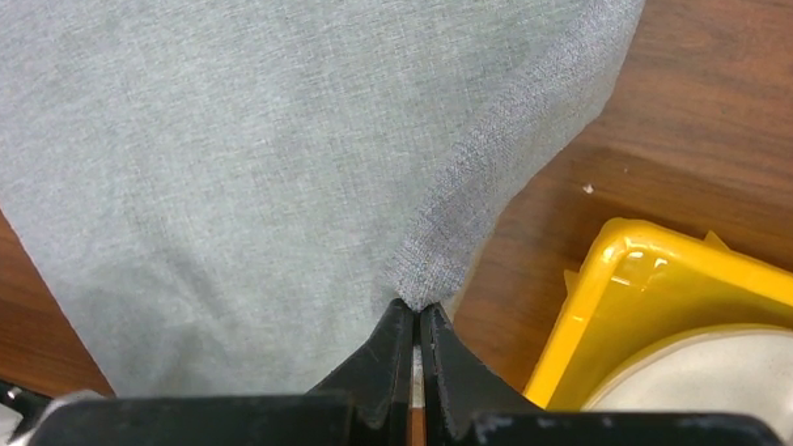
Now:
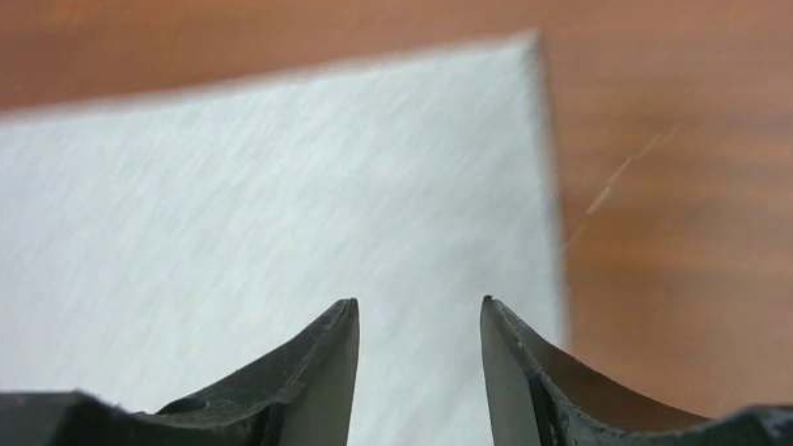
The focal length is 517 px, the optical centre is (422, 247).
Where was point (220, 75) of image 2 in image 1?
out of view
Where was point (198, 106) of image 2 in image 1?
out of view
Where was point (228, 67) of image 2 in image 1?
out of view
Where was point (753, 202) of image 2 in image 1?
out of view
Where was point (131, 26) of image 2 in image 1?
out of view
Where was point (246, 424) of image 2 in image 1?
on the gripper
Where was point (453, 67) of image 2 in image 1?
out of view
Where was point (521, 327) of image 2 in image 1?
on the gripper
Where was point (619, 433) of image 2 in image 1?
on the gripper
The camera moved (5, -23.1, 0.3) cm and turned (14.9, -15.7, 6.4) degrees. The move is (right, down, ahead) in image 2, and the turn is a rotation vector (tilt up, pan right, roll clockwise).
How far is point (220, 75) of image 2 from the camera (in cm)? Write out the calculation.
Same point in image 1: out of view, so can't triangulate
Depth by eye: about 27.9 cm
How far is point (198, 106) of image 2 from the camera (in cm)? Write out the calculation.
Same point in image 1: out of view, so can't triangulate
Depth by eye: about 28.8 cm
